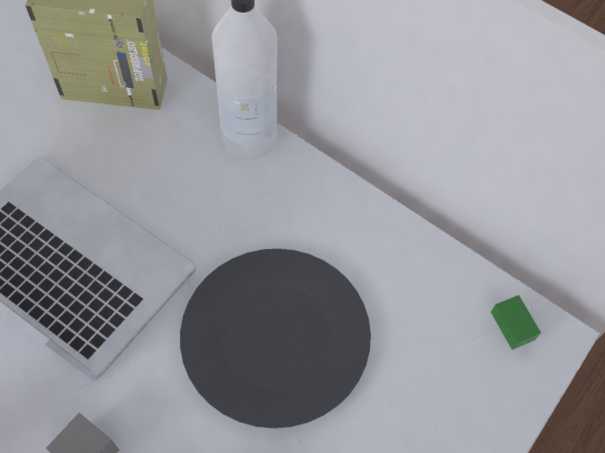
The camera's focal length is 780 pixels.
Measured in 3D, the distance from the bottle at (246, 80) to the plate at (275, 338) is 0.360 m.
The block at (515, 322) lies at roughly 1.096 m from the camera.
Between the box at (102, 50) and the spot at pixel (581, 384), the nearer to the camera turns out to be the box at (102, 50).
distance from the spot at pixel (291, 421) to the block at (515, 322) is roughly 0.343 m
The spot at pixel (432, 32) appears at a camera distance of 0.950 m.
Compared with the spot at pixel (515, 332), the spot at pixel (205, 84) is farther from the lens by 0.229 m.
